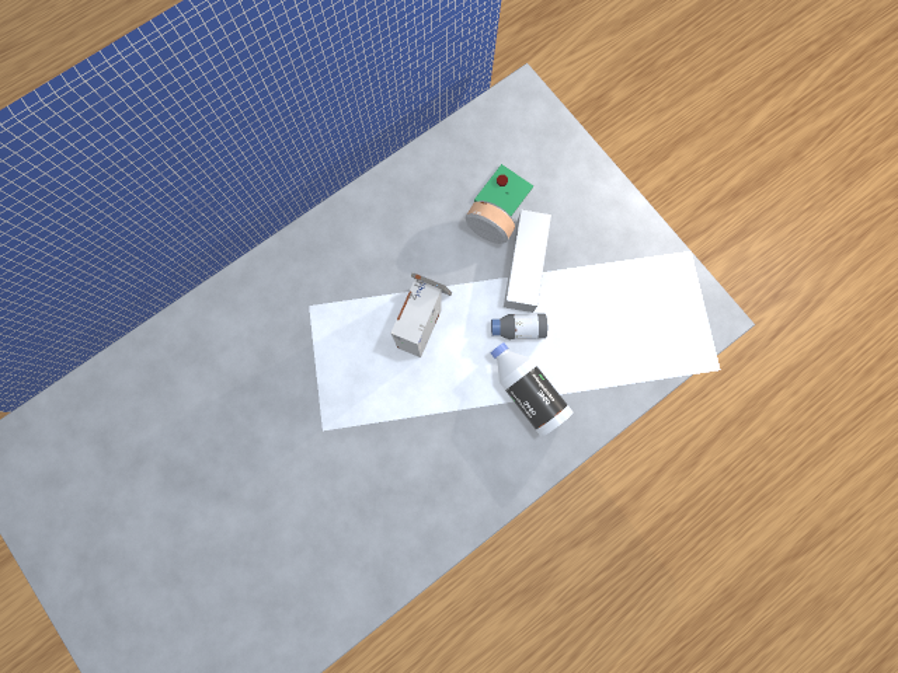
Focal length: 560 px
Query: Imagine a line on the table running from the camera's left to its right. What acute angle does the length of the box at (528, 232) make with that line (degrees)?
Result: 80°
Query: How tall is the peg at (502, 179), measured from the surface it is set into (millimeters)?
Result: 8 millimetres
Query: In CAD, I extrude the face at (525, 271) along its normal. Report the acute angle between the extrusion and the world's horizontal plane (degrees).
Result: 90°
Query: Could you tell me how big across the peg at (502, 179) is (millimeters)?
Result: 21 millimetres
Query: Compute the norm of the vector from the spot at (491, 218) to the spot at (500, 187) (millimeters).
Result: 122 millimetres
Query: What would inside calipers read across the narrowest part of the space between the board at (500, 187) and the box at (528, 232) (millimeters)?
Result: 13 millimetres
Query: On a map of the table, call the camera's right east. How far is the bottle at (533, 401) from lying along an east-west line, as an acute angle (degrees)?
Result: 53°
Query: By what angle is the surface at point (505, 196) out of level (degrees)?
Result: 0°
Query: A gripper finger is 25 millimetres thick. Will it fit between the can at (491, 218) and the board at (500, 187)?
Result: no
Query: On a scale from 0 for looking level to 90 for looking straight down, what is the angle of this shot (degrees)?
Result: 79°
